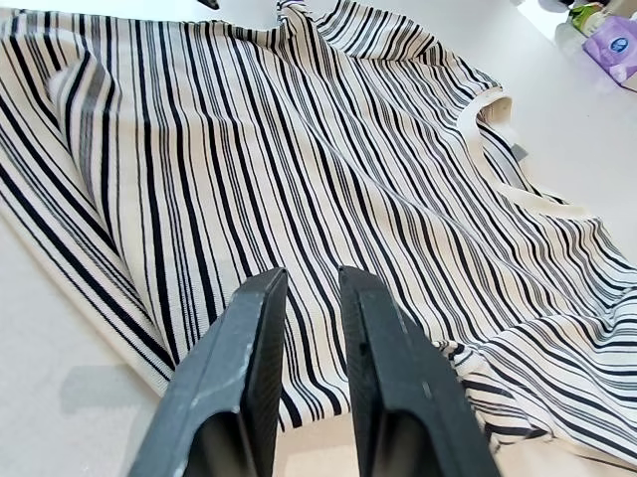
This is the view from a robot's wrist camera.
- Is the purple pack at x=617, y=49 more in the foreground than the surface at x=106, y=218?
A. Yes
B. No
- B. No
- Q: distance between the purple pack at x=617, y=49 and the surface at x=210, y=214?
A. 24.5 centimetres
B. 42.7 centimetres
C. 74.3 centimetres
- C. 74.3 centimetres
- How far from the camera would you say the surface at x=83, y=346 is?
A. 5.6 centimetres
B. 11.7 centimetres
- B. 11.7 centimetres
